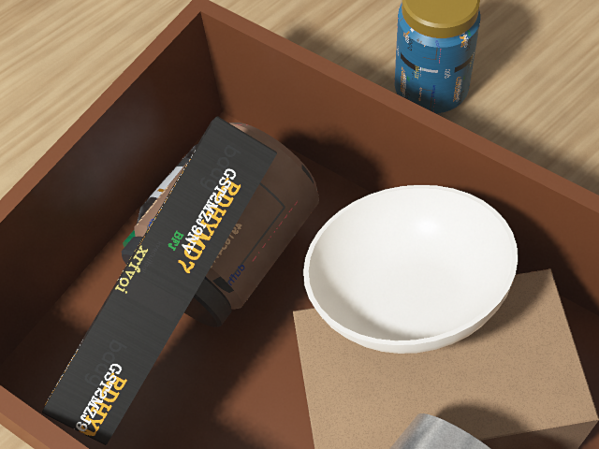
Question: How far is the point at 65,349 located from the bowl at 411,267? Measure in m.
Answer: It's about 0.252 metres.

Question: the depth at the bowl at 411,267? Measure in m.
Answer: Roughly 0.578 metres.

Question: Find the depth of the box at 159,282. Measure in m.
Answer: Maybe 0.521 metres.

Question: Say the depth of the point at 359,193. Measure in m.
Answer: Roughly 0.700 metres from the viewpoint.

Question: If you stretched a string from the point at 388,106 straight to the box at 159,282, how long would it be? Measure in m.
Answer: I'd say 0.190 metres.

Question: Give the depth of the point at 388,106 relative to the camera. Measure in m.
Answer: Somewhere near 0.595 metres.

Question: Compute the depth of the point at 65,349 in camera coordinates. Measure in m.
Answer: Roughly 0.651 metres from the viewpoint.

